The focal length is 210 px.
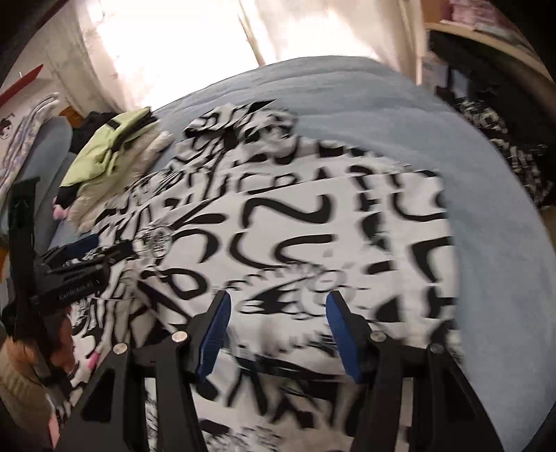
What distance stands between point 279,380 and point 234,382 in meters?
0.041

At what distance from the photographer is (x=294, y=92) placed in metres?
0.472

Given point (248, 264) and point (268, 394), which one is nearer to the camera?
point (268, 394)

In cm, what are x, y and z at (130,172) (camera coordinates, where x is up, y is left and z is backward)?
(15.4, 34.3, -38.8)

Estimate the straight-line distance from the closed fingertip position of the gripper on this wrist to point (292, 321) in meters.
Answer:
0.050

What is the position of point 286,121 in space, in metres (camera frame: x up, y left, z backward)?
(0.217, -0.014, -0.349)

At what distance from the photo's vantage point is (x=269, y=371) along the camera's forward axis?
0.140 metres

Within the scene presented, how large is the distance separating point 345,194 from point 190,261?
0.199m

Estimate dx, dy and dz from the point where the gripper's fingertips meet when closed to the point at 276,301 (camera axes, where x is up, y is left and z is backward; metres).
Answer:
(-0.019, 0.004, -0.057)

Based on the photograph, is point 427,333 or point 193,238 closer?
point 427,333

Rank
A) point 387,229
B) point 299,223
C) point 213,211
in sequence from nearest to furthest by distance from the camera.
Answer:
point 387,229
point 299,223
point 213,211

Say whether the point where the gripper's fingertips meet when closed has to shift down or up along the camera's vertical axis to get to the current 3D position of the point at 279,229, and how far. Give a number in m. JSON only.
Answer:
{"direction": "up", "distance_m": 0.048}

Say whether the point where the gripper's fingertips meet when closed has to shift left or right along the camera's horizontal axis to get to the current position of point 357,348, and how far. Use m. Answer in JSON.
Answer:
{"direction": "right", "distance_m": 0.030}

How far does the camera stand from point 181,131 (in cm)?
52.1

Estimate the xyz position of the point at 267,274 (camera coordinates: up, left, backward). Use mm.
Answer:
(-34, 11, -209)

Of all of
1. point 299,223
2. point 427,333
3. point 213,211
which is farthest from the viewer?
point 213,211

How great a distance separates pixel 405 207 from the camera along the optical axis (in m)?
0.201

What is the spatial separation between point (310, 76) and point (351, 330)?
73.6 centimetres

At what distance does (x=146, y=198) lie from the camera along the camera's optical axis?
13.84 inches

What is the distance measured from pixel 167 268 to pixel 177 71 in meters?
1.239

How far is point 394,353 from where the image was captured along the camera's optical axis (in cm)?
6.4

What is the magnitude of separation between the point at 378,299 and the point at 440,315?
0.183 feet

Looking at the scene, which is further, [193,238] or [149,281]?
[193,238]

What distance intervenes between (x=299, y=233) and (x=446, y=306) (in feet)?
0.532

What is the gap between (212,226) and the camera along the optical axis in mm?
259

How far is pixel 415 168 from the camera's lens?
234mm

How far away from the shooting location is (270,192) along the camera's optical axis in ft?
0.881
